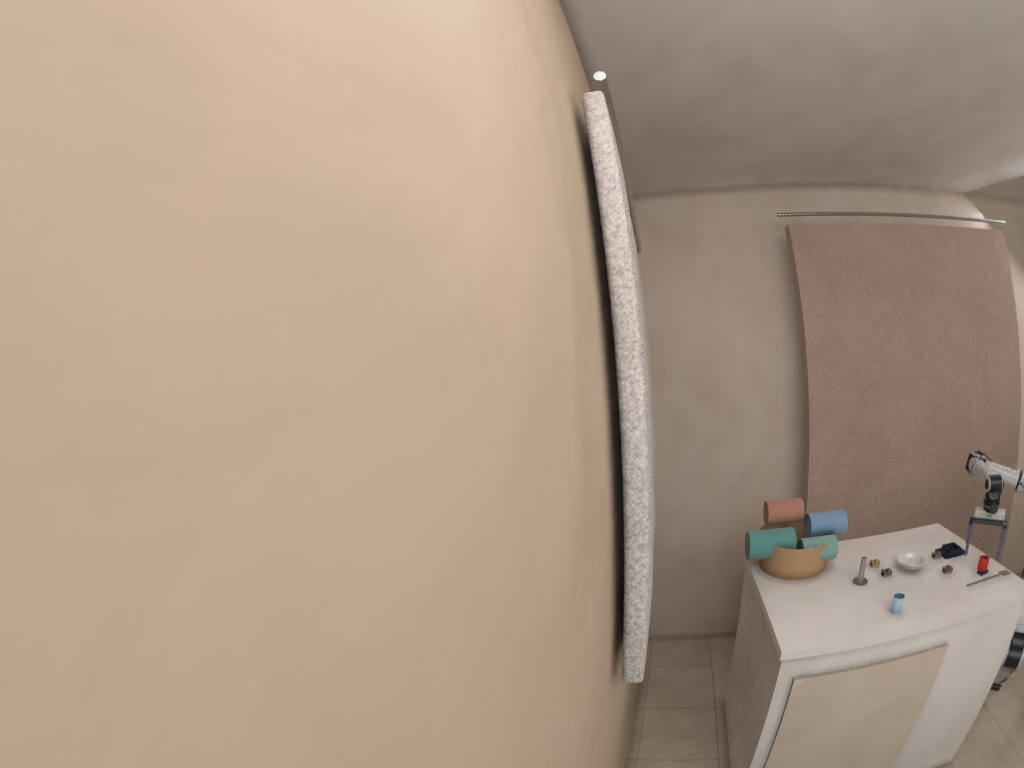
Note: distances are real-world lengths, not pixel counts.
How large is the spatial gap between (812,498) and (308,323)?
2322 millimetres

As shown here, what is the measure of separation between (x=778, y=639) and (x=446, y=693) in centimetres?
124.9

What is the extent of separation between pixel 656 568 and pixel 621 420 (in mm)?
1963

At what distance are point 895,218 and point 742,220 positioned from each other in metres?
1.022

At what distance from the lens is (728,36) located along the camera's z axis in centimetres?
86.0

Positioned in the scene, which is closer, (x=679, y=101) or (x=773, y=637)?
(x=773, y=637)

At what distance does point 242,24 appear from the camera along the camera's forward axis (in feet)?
0.218

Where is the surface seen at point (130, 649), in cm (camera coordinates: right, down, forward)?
(-6.6, 4.6, 4.3)

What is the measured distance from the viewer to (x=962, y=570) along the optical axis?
2.665 ft

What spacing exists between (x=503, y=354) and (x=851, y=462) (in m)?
2.249

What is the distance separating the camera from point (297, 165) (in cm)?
9.4

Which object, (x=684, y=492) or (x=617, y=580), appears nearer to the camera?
(x=617, y=580)

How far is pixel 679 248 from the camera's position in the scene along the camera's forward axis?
2.116 metres

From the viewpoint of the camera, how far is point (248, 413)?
8.0 centimetres

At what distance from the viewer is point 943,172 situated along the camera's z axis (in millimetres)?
1293

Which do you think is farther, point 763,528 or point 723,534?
point 723,534

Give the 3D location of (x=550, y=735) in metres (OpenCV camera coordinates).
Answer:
(0.032, 0.293, 0.274)

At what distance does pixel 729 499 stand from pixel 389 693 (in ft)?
7.780

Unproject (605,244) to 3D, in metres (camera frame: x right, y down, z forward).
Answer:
(0.149, -0.223, 0.653)

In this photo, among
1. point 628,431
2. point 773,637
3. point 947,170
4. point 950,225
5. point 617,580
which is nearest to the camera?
point 628,431

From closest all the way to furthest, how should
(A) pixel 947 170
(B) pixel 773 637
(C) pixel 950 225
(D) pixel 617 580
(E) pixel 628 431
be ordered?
1. (E) pixel 628 431
2. (D) pixel 617 580
3. (B) pixel 773 637
4. (A) pixel 947 170
5. (C) pixel 950 225

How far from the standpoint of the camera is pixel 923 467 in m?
1.495

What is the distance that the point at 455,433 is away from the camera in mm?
173
